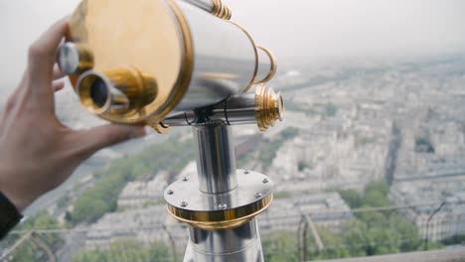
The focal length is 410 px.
In camera coordinates, the brass ring on telescope at (x=221, y=215) has a depth of 637 millimetres.
The z-distance from the camera to the telescope eyepiece at (x=115, y=90) is 369 millimetres.
Looking through the camera, the telescope lens at (x=98, y=92) is about 387 millimetres away.
Taking depth into account, the telescope lens at (x=98, y=92) and the telescope eyepiece at (x=115, y=90) are 28 millimetres apart.
Between pixel (x=169, y=42) and pixel (x=95, y=139), the one lying at greater depth is pixel (x=95, y=139).
From the brass ring on telescope at (x=221, y=215) to pixel (x=95, y=139) it is 263 millimetres.
The camera is separated from pixel (x=66, y=114) by 450 millimetres.
Pixel (x=122, y=0) is at a depth of 408 millimetres.
